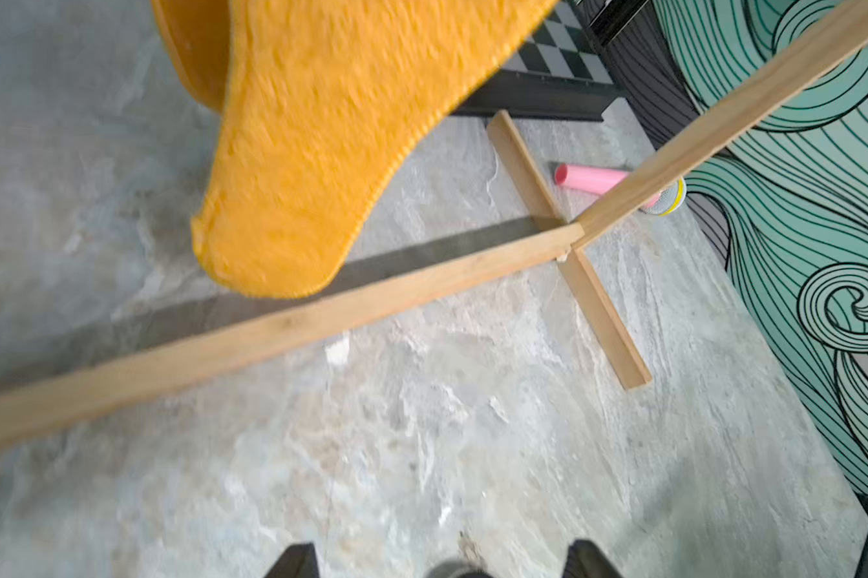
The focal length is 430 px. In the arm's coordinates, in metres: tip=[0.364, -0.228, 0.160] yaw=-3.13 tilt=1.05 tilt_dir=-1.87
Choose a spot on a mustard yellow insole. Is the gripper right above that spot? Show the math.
Mustard yellow insole: at (337, 88)
Where the gripper would land: (292, 564)
Gap right in the image ≈ -0.039 m, ignoring height (the point only appears right of the landing spot because of the viewpoint)
Gap up in the image ≈ 0.111 m
Image right, in the arm's axes = (cos(yaw), sin(yaw)) = (cos(-3.13), sin(-3.13)) = (-1.000, -0.012)
Image up, in the arm's axes = (-sin(yaw), cos(yaw)) = (0.012, -1.000)
Move = gap right · image right + gap up · image up = -0.039 · (-1.000, -0.012) + 0.111 · (0.012, -1.000) = (0.040, -0.111) m
Goal = tip + move = (0.364, -0.228) + (0.040, -0.111) = (0.404, -0.339) m
Distance to move = √(0.040² + (-0.111)²) = 0.118 m
Lined up (within 0.02 m)? 0.118 ≥ 0.02, so no
